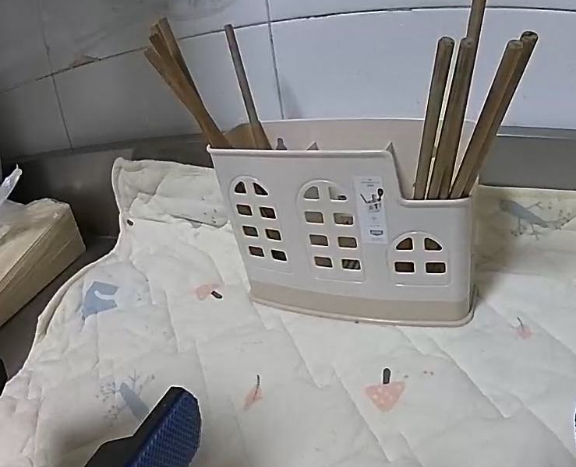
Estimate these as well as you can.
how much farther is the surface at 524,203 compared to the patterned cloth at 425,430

Compared with the patterned cloth at 425,430, the surface at 524,203 is farther from the lens by 4.4 in.

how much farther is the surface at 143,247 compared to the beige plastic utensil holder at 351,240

Compared with the beige plastic utensil holder at 351,240, the surface at 143,247 is farther from the lens by 7.2 in.

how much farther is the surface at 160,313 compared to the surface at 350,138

Compared with the surface at 350,138, the surface at 160,313 is farther from the lens by 2.5 in.

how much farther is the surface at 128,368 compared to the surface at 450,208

Compared with the surface at 450,208, the surface at 128,368 is farther from the lens by 2.9 in.

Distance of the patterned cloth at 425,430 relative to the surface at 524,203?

Straight-line distance, the surface at 524,203 to the patterned cloth at 425,430: 8.7 in.

